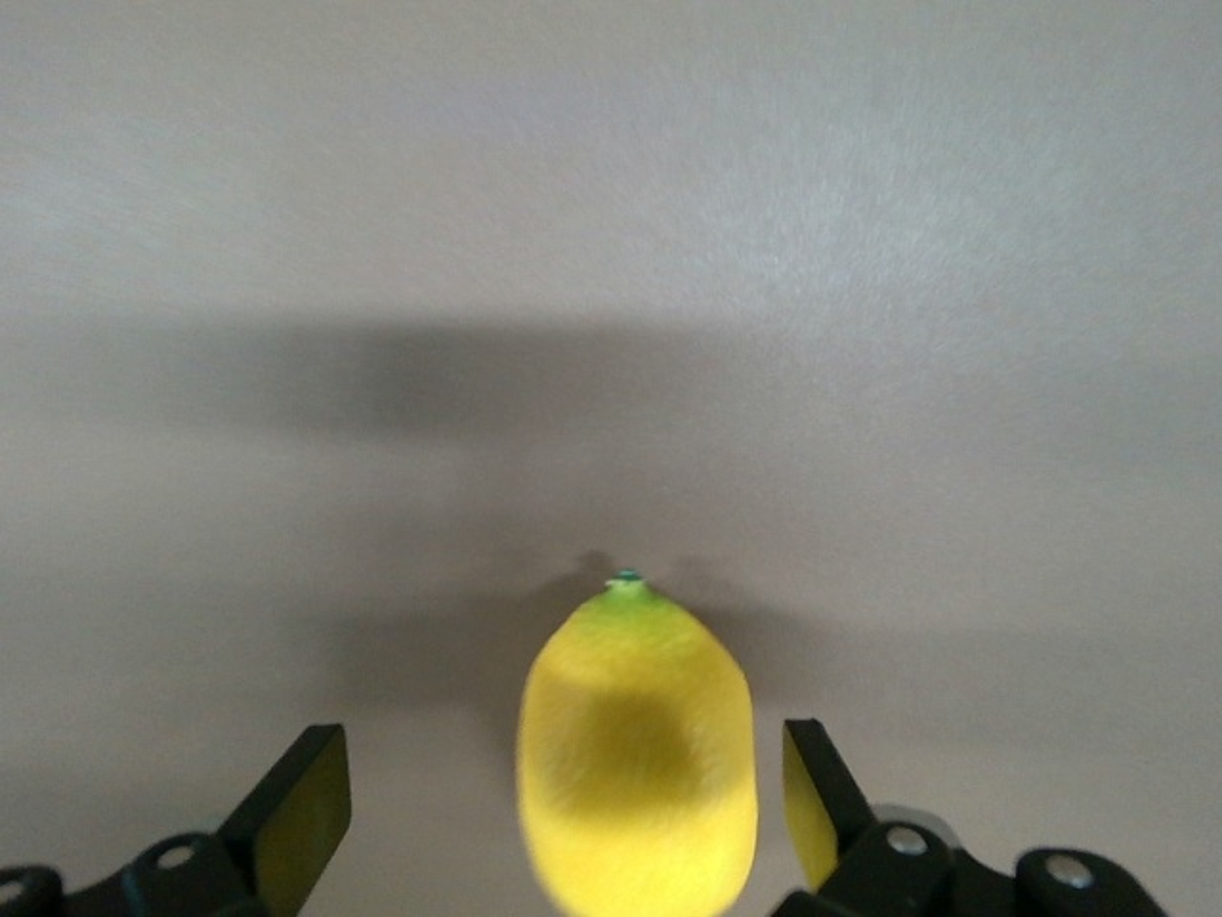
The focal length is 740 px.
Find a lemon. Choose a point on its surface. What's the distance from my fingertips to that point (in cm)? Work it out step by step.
Where the fingertips would meet: pixel (567, 730), depth ≈ 16.4 cm
Lemon: pixel (638, 810), depth ≈ 15.6 cm
Forward = object depth - fingertip depth = 15.6 - 16.4 = -0.8 cm
Right of the fingertips ≈ 1.6 cm
Down from the fingertips ≈ 1.4 cm
Straight-line distance = √(forward² + right² + down²) = √((-0.8)² + 1.6² + 1.4²) = 2.3 cm
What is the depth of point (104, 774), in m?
0.230
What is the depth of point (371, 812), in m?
0.227
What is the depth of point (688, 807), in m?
0.156
